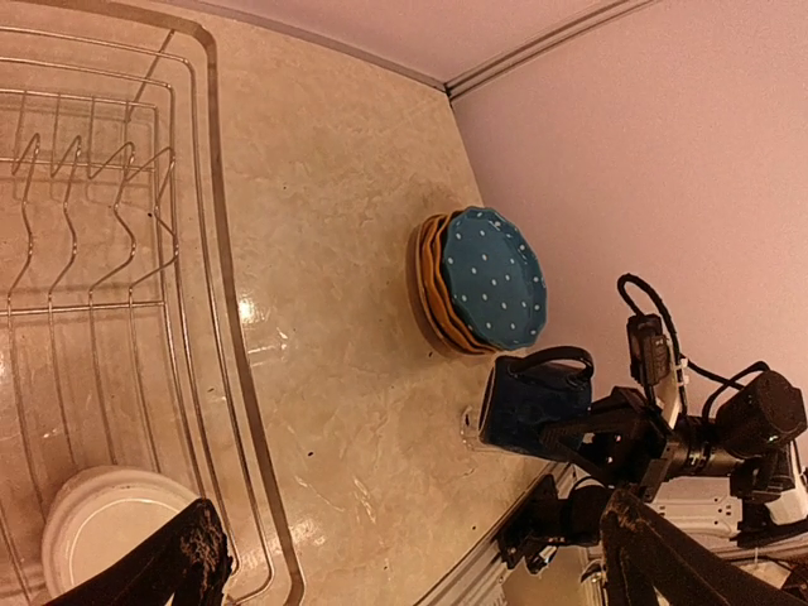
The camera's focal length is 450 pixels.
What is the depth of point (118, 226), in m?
0.294
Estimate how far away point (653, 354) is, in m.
0.308
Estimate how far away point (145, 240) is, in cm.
31.1
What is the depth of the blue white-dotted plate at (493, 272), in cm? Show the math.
Physical size ≈ 19.2 cm
Opposite edges: (470, 207), (517, 347)
Apparent size = √((517 − 470)² + (347 − 207)²) = 148 px
Depth = focal length × physical size / apparent size = 450 × 19.2 / 148 = 58.4 cm
